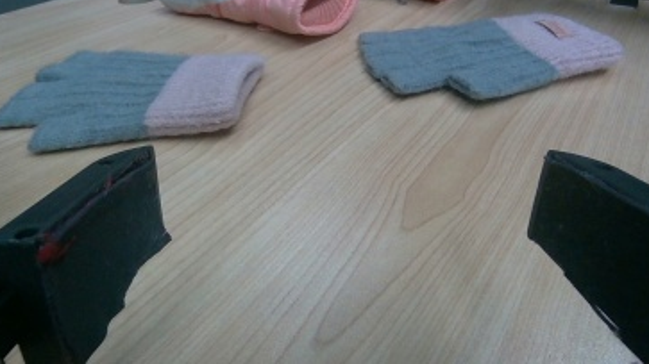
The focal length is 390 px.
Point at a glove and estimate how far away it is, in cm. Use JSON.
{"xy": [113, 97], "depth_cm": 24.0}
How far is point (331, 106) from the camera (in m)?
0.236
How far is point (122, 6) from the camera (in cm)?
40.7
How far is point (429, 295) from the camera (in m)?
0.137
